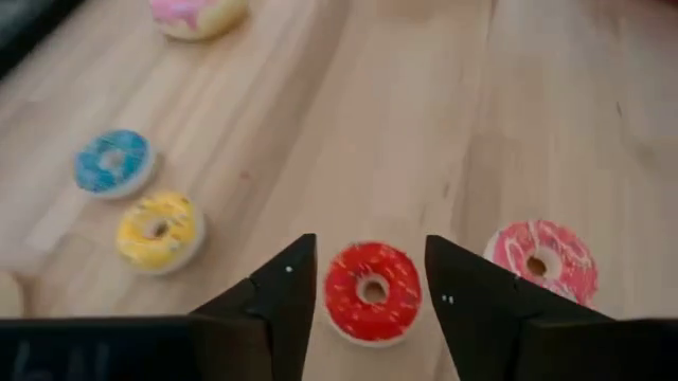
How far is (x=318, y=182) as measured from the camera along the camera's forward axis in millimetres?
209

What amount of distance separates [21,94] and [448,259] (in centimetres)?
35.8

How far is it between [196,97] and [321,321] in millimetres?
189

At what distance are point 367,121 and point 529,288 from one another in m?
0.176

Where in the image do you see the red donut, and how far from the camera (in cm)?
[372, 291], 15.6 cm

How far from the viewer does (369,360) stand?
15.9cm

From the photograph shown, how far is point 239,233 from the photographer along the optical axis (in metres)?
0.197

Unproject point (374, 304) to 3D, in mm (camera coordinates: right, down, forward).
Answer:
(14, 48, 150)

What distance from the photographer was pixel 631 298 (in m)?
0.162

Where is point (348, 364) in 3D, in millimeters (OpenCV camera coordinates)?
(3, 79, 158)

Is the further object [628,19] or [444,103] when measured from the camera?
[628,19]

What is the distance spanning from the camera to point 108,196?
20.6cm

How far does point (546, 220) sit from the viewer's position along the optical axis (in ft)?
0.607

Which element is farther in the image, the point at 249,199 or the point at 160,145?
the point at 160,145

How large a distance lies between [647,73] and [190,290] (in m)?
0.321

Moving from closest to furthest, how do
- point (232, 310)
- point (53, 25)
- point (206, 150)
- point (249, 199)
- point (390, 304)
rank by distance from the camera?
1. point (232, 310)
2. point (390, 304)
3. point (249, 199)
4. point (206, 150)
5. point (53, 25)

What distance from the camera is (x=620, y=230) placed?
0.179 m

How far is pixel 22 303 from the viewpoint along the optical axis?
186mm
